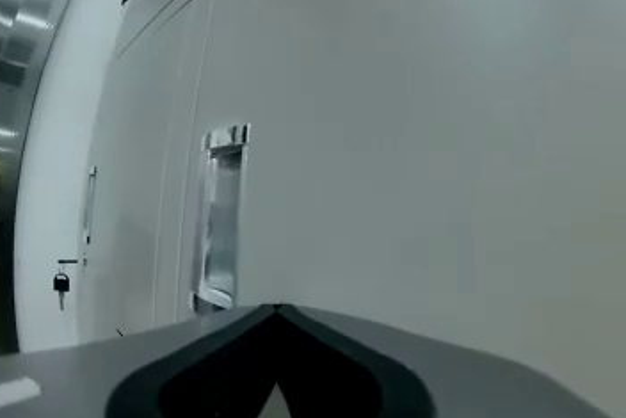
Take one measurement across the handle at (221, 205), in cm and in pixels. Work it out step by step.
Physical size ≈ 10.2 cm
Edge pixels: (214, 307), (227, 126)
Size in the image = √((227 − 214)² + (307 − 126)²) = 181 px
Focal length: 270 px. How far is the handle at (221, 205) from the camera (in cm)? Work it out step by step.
Depth = focal length × physical size ÷ size in the image = 270 × 10.2 ÷ 181 = 15.2 cm
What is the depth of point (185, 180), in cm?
17.1
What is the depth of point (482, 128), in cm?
7.2
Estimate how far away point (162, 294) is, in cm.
17.3
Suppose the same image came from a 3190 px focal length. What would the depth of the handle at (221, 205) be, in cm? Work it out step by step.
Depth = focal length × physical size ÷ size in the image = 3190 × 10.2 ÷ 181 = 179.8 cm
